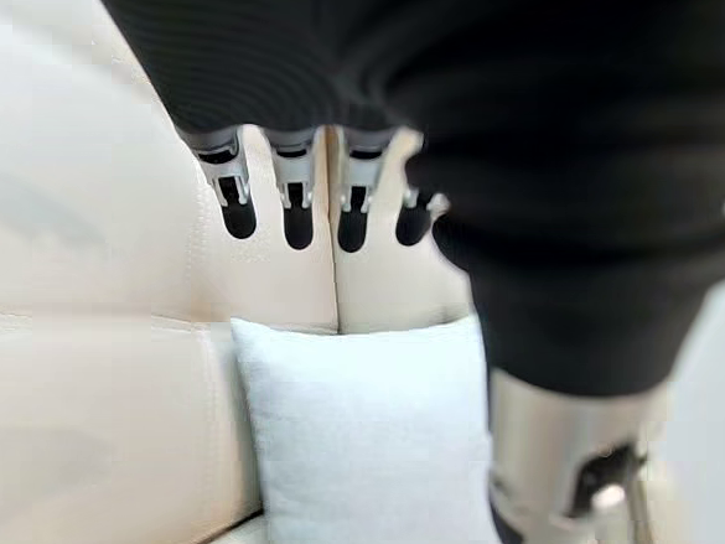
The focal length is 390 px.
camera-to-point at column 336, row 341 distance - 44.9 cm
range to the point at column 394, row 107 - 6.6 cm
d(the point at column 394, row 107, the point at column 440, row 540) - 44.2 cm
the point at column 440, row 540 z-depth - 37.9 cm
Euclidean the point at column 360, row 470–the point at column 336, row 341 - 14.2 cm
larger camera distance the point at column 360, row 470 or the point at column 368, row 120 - the point at column 360, row 470
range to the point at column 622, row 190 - 4.6 cm
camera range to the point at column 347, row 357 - 43.1 cm
